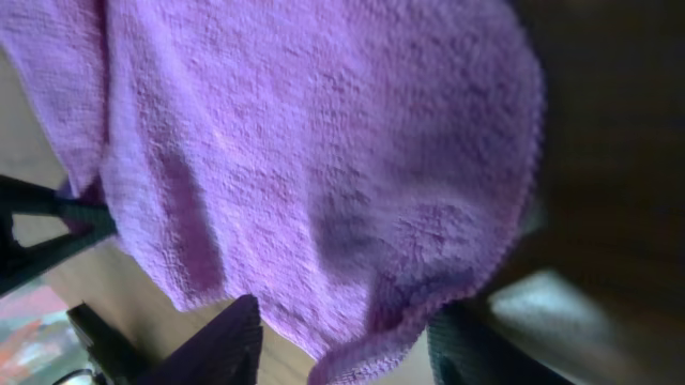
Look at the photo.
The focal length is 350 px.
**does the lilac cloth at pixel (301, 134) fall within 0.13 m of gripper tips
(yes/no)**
yes

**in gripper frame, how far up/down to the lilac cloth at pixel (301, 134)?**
0.046 m up

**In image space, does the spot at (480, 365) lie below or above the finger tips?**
below

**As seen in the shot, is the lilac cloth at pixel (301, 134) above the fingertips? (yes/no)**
yes

